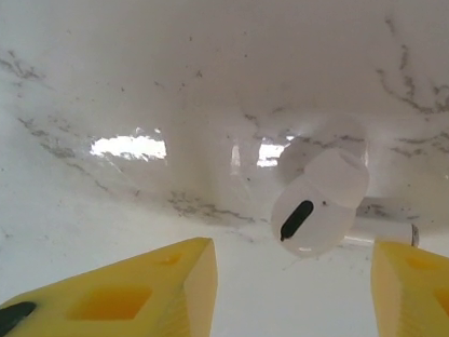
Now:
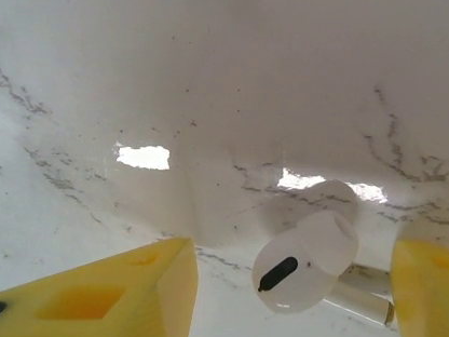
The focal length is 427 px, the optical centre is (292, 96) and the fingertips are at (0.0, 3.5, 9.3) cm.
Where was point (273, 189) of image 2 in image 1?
[286, 135]
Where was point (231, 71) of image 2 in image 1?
[236, 15]
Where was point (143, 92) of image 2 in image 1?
[142, 46]
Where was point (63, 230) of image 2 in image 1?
[67, 202]
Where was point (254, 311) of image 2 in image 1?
[274, 260]
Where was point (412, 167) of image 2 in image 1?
[425, 99]
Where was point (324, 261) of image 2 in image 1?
[344, 200]
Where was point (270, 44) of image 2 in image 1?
out of view
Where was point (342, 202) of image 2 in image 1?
[356, 142]
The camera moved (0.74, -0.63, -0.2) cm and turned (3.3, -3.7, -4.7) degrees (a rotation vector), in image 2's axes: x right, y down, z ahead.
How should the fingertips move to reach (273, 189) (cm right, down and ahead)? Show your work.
In image 1: (286, 135)
Lens distortion: small
Corrected for the turn = (286, 135) rotated by (-3.3, 3.7, 4.7) degrees = (309, 160)
Disparity in x = 309 - 273 = 36 px
Pixels from centre = 309 - 292 = 17 px
Depth = (focal length · move right - pixels from centre · move ahead) / disparity = (427 · 0.74 - 17 · (-0.2)) / 36 = (315.98 - (-3.4)) / 36 = 319.38 / 36 = 8.9 cm
Right of the camera = (x - centre x) · depth / focal length = (273 - 292) · 8.9 / 427 = -0.4 cm
Down from the camera = (y - centre y) · depth / focal length = (189 - 96) · 8.9 / 427 = 1.9 cm
From the fingertips = (right, down, depth) - fingertips = (-0.4, 1.9, 8.9) - (0.0, 3.5, 9.3) = (-0.4, -1.6, -0.4) cm
Would the fingertips close on that exact spot? maybe
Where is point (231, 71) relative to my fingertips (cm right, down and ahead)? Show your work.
In image 1: (236, 15)
Lens distortion: small
Corrected for the turn = (236, 15) rotated by (-3.3, 3.7, 4.7) degrees = (270, 37)
Disparity in x = 270 - 231 = 39 px
Pixels from centre = 270 - 292 = -22 px
Depth = (focal length · move right - pixels from centre · move ahead) / disparity = (427 · 0.74 - (-22) · (-0.2)) / 39 = (315.98 - 4.4) / 39 = 311.58 / 39 = 8.0 cm
Right of the camera = (x - centre x) · depth / focal length = (231 - 292) · 8.0 / 427 = -1.1 cm
Down from the camera = (y - centre y) · depth / focal length = (71 - 96) · 8.0 / 427 = -0.5 cm
From the fingertips = (right, down, depth) - fingertips = (-1.1, -0.5, 8.0) - (0.0, 3.5, 9.3) = (-1.1, -4.0, -1.3) cm
Would the fingertips close on that exact spot? no
